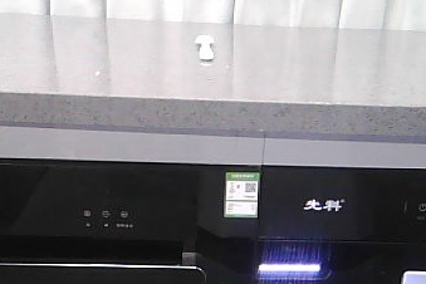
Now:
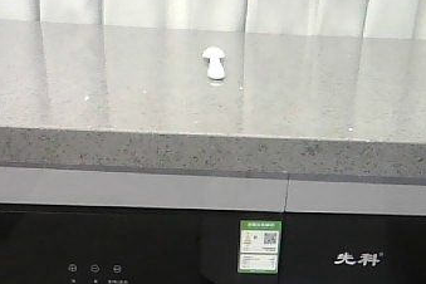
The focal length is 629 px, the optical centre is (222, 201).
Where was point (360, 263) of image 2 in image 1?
[325, 208]
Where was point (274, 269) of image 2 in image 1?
[254, 214]
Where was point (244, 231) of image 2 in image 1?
[229, 182]
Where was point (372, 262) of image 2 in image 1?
[335, 207]
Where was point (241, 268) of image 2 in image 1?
[227, 213]
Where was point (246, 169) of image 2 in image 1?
[230, 128]
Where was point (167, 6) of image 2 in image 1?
[164, 2]
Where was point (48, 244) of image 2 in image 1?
[67, 193]
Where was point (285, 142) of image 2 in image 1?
[261, 105]
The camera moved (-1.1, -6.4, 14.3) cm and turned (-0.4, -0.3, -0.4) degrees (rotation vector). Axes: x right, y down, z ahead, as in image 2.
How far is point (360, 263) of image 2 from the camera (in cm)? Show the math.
Match in image 1: (325, 208)
Lens distortion: small
Without the rotation = (325, 208) rotated by (0.4, 0.3, 0.4) degrees = (328, 204)
Disparity in y = 204 - 263 = -59 px
Pixels from centre = 204 - 201 = 3 px
Depth = (focal length · move down - pixels from centre · move ahead) / disparity = (629 · (-6.4) - 3 · 14.3) / (-59) = (-4025.6 - 42.9) / (-59) = -4068.5 / (-59) = 69.0 cm
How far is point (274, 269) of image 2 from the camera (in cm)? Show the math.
Match in image 1: (254, 214)
Lens distortion: small
Without the rotation = (254, 214) rotated by (0.4, 0.3, 0.4) degrees = (257, 210)
Disparity in y = 210 - 269 = -59 px
Pixels from centre = 210 - 201 = 9 px
Depth = (focal length · move down - pixels from centre · move ahead) / disparity = (629 · (-6.4) - 9 · 14.3) / (-59) = (-4025.6 - 128.7) / (-59) = -4154.3 / (-59) = 70.4 cm
